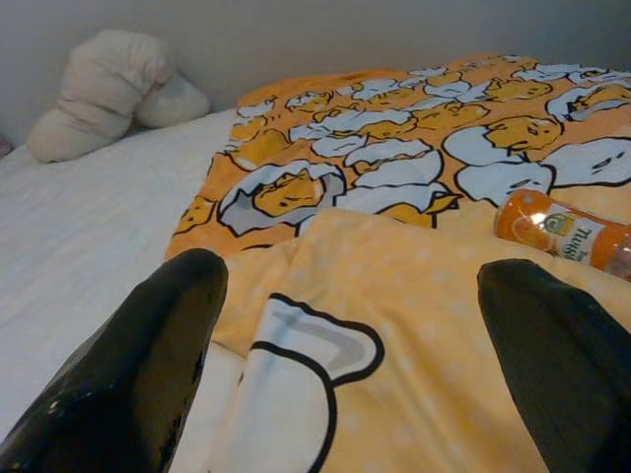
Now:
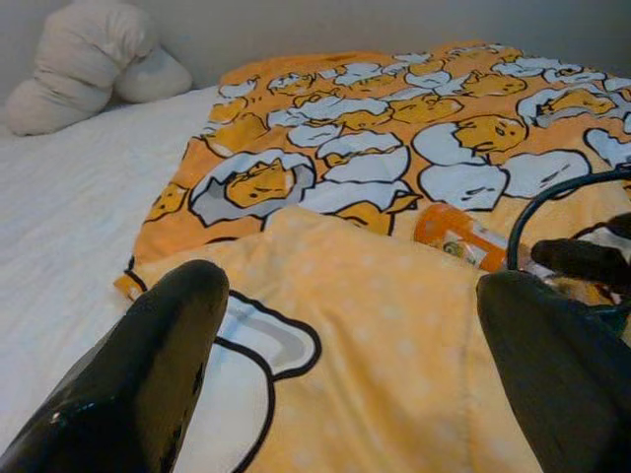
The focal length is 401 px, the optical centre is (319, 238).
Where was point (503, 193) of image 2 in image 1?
[552, 186]
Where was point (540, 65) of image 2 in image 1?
[562, 70]
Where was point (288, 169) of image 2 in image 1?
[316, 179]
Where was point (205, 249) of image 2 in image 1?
[242, 256]
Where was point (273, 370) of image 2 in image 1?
[331, 374]
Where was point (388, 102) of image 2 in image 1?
[411, 112]
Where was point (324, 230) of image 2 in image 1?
[370, 228]
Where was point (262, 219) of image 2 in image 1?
[296, 226]
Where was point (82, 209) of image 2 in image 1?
[108, 227]
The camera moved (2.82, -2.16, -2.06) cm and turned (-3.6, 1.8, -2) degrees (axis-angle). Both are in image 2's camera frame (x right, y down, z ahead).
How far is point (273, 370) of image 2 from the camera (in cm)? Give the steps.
In image 1: (331, 374)
Lens distortion: small
Without the rotation = (331, 374) rotated by (3.6, -1.8, 2) degrees = (314, 347)
Parallax in x = 314 − 273 = 41 px
Pixels from centre = 314 − 319 = -5 px
Depth = (focal length × move right − pixels from centre × move ahead) ÷ parallax = (401 × 2.82 − (-5) × (-2.06)) ÷ 41 = (1130.82 − 10.3) ÷ 41 = 1120.52 ÷ 41 = 27.3 cm
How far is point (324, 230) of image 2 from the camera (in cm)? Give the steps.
In image 1: (370, 228)
Lens distortion: small
Without the rotation = (370, 228) rotated by (3.6, -1.8, 2) degrees = (358, 204)
Parallax in x = 358 − 324 = 34 px
Pixels from centre = 358 − 319 = 39 px
Depth = (focal length × move right − pixels from centre × move ahead) ÷ parallax = (401 × 2.82 − 39 × (-2.06)) ÷ 34 = (1130.82 − (-80.34)) ÷ 34 = 1211.16 ÷ 34 = 35.6 cm
